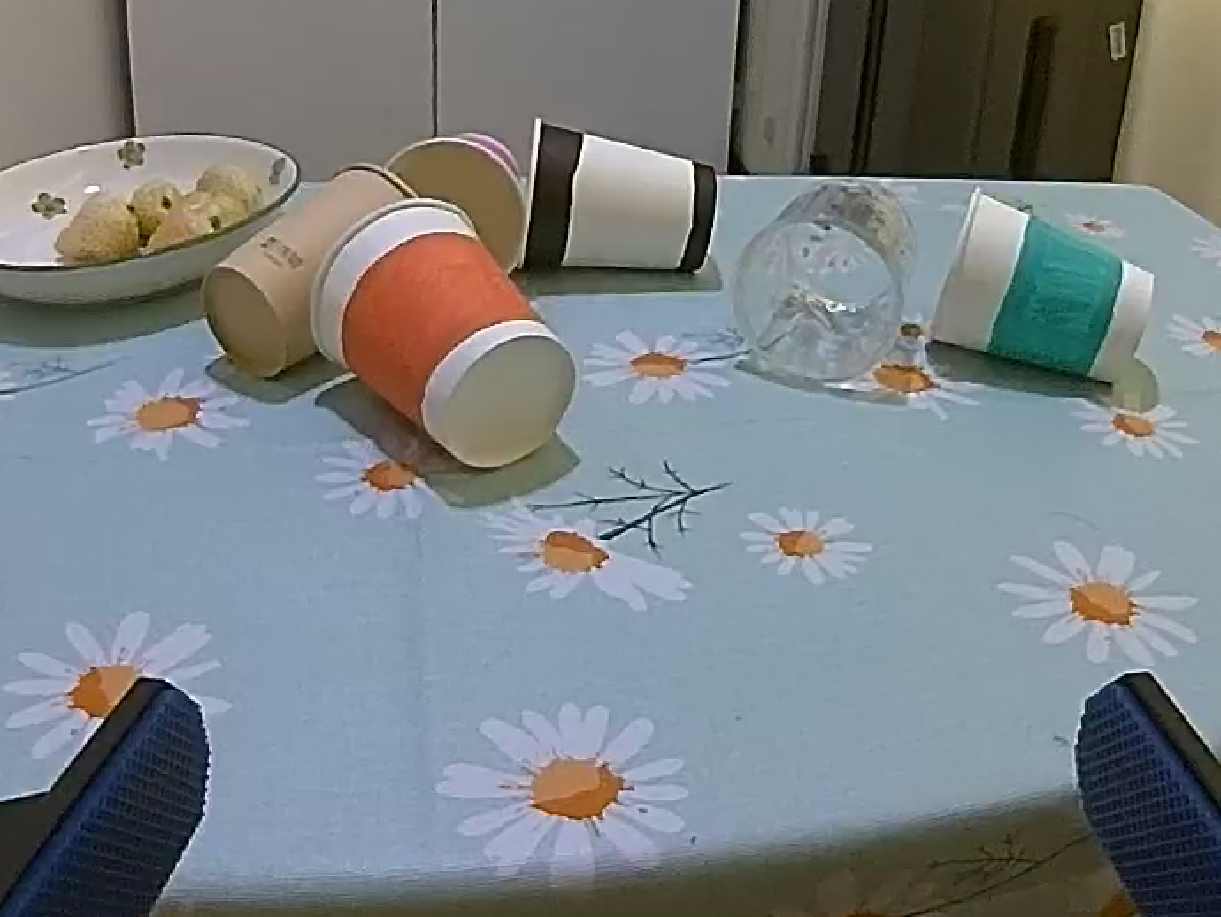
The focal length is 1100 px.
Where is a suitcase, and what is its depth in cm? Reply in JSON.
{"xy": [982, 36], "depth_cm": 131.0}
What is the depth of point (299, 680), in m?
0.284
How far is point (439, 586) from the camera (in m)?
0.325
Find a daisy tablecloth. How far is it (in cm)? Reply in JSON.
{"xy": [469, 673], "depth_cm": 29.4}
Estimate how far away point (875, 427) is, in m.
0.425
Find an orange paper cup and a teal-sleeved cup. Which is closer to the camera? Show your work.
Orange paper cup: at (443, 349), depth ≈ 36.2 cm
Teal-sleeved cup: at (1044, 310), depth ≈ 44.8 cm
Depths: 36.2 < 44.8
Closer to the camera: orange paper cup
